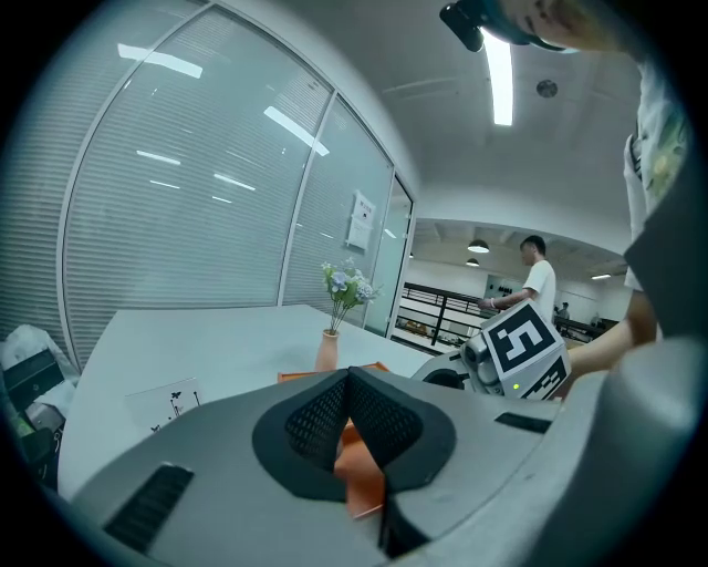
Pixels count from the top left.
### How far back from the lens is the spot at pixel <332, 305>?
About 1.37 m.

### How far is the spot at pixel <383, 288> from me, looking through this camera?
About 2.24 m.

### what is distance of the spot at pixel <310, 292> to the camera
About 1.15 m.

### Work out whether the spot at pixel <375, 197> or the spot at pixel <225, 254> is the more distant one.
The spot at pixel <375, 197>.

